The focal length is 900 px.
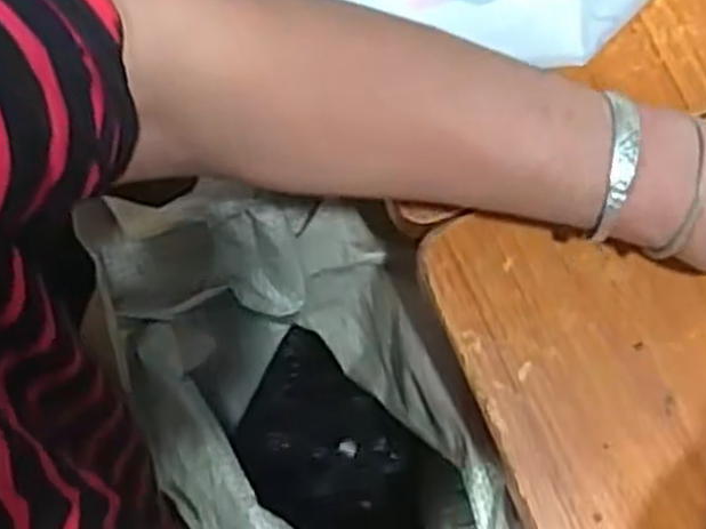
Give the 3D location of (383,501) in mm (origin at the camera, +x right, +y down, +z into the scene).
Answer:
(25, 197, 739)

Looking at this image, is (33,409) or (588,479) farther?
(588,479)

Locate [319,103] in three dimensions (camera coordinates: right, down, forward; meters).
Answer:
(-0.012, -0.060, 0.339)

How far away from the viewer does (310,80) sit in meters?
0.34

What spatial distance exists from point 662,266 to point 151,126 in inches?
9.80

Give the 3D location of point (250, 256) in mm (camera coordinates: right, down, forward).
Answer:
(-64, -5, 574)

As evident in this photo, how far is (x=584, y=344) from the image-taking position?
16.69 inches

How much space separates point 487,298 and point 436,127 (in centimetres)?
11.3

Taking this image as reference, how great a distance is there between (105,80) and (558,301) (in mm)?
234

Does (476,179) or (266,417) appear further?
(266,417)

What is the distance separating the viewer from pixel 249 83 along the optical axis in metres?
0.33

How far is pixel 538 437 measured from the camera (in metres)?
0.41

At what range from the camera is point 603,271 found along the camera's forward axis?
1.417 ft

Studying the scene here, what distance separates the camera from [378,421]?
746mm

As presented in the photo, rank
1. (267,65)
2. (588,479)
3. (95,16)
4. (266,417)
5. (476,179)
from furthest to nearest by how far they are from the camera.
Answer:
(266,417)
(588,479)
(476,179)
(267,65)
(95,16)

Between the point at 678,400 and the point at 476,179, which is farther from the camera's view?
the point at 678,400

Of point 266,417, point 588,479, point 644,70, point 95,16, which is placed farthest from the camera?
point 266,417

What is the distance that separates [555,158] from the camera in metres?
0.36

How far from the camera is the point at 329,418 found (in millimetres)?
745

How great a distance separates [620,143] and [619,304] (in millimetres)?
98

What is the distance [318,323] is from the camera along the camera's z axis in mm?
658

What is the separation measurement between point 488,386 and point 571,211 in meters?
0.10

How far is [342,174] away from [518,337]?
12.8cm
